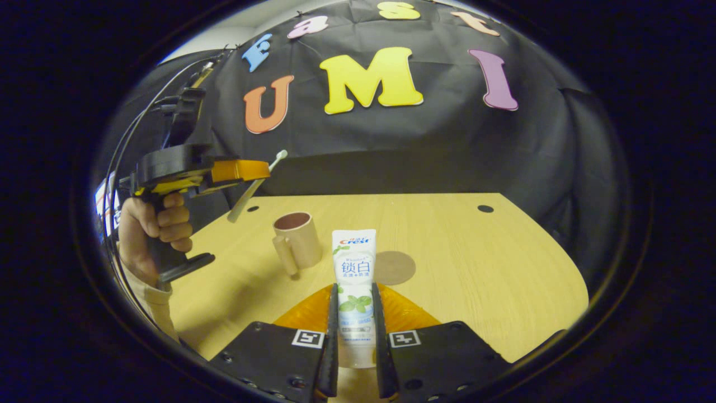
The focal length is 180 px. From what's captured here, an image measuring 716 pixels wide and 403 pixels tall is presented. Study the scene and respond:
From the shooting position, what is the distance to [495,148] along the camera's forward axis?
44.4cm

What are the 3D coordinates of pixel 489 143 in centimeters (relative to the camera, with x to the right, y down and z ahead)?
(43.3, -23.6, 44.4)

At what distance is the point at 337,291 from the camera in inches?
4.87

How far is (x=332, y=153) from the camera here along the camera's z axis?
61.7 centimetres

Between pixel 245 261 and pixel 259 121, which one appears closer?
pixel 245 261

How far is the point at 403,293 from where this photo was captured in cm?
24.5

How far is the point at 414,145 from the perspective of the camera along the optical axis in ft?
1.750

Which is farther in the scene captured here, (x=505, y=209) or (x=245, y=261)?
(x=505, y=209)

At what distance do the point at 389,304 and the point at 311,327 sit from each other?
5.6 centimetres

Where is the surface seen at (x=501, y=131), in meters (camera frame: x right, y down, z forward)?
(0.472, -0.280, 0.401)

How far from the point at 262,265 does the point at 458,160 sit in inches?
25.87

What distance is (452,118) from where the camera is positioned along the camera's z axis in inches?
17.51

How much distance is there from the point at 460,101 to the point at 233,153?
103.8cm

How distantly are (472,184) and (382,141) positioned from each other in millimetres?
362

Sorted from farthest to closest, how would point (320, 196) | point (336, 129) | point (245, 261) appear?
point (320, 196) > point (336, 129) > point (245, 261)

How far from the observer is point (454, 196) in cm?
57.8

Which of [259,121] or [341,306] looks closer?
[341,306]

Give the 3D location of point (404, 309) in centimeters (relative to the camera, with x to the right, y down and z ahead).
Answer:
(2.9, 7.6, 9.5)

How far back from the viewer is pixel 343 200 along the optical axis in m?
0.649

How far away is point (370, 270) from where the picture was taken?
137mm

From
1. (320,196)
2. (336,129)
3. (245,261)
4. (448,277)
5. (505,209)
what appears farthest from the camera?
(320,196)

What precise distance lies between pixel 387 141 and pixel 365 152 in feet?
0.293

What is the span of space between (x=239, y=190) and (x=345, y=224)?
28.92 inches
